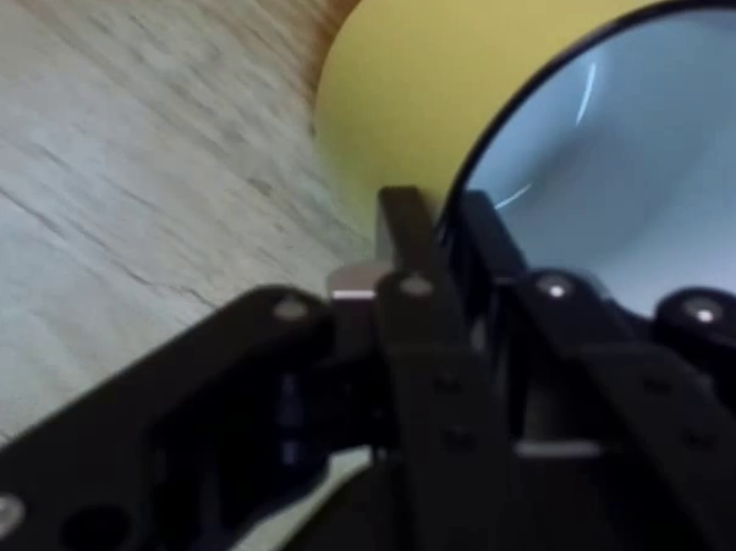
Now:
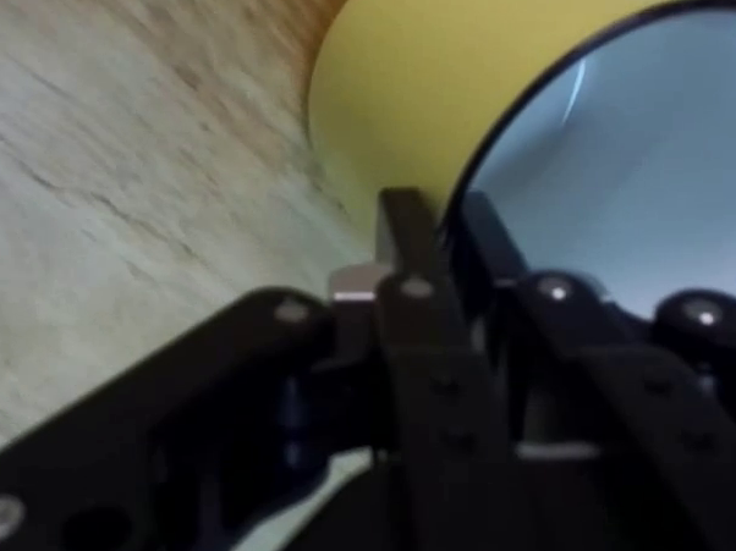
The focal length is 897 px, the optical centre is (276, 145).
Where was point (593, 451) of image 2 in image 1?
on the gripper
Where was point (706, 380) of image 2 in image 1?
on the gripper
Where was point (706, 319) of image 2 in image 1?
on the gripper
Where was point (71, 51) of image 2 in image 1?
[156, 171]
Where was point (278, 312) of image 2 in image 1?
on the gripper
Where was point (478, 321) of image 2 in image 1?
on the gripper
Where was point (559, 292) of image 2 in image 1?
on the gripper
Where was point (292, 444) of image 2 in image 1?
on the gripper
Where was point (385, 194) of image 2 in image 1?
on the gripper
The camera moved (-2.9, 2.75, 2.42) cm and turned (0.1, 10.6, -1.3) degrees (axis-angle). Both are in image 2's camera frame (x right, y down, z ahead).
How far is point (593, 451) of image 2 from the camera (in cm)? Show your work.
Match in image 1: it moves with the camera, so can't triangulate
Depth by eye ~ 9.7 cm
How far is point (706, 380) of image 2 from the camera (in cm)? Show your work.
Match in image 1: it moves with the camera, so can't triangulate
Depth by eye ~ 11.4 cm
